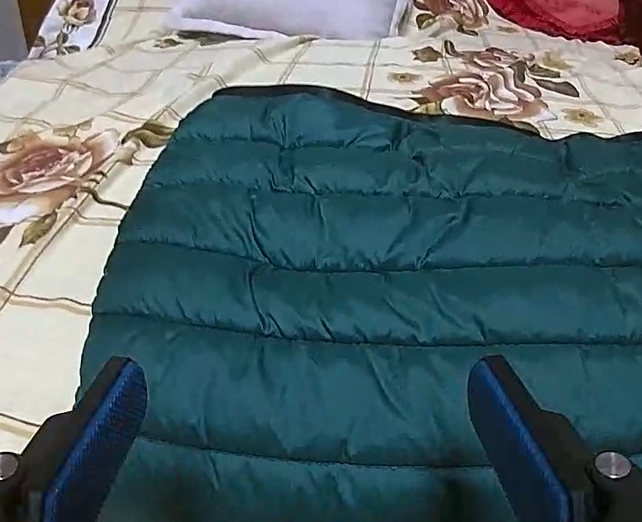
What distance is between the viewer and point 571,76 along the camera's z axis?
2.127 feet

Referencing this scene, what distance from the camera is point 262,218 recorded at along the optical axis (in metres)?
0.230

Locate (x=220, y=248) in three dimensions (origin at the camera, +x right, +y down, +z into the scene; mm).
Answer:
(-45, -5, 223)

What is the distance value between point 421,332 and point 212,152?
0.517ft

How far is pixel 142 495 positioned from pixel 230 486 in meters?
0.038

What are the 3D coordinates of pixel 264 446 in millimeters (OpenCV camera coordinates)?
(-19, 64, 166)

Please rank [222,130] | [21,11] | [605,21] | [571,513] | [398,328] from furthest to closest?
[21,11] → [605,21] → [222,130] → [398,328] → [571,513]

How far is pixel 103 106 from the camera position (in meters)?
0.574

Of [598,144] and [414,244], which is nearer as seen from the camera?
[414,244]

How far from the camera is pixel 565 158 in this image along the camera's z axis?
0.932 ft

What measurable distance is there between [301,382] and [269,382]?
0.011 metres

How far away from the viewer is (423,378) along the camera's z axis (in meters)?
0.172

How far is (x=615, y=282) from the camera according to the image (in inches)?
7.37

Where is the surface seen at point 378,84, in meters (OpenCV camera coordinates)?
(0.072, -0.220, 0.608)

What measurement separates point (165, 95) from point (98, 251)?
11.24 inches

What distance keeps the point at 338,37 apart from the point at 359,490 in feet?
2.526

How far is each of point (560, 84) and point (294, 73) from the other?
370mm

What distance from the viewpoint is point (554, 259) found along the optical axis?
0.658 ft

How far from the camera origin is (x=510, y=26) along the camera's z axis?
996 mm

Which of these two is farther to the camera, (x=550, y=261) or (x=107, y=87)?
(x=107, y=87)

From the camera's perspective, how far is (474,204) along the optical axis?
22.5cm

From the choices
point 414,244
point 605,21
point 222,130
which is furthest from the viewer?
point 605,21

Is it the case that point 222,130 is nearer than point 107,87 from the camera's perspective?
Yes
